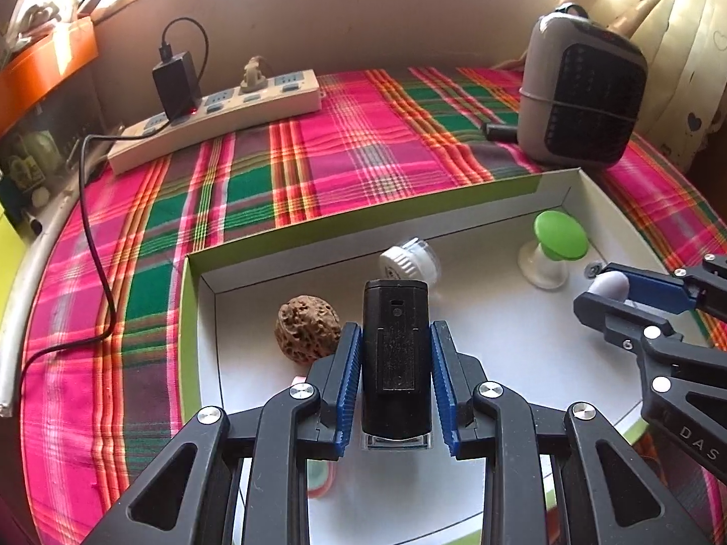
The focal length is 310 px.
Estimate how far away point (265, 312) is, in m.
0.145
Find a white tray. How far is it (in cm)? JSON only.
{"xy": [494, 332], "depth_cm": 14.3}
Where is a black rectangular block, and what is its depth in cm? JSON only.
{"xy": [395, 358], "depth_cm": 10.2}
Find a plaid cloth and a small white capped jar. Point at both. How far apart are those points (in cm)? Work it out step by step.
Plaid cloth: pixel (343, 151), depth ≈ 23.9 cm
Small white capped jar: pixel (410, 259), depth ≈ 13.6 cm
Difference in the image plane ≈ 9.7 cm
Depth difference = 23.9 - 13.6 = 10.3 cm
Total distance = √(difference in the image plane² + depth difference²) = √(9.7² + 10.3²) = 14.1 cm
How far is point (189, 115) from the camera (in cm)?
24.9
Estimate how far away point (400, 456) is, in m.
0.107
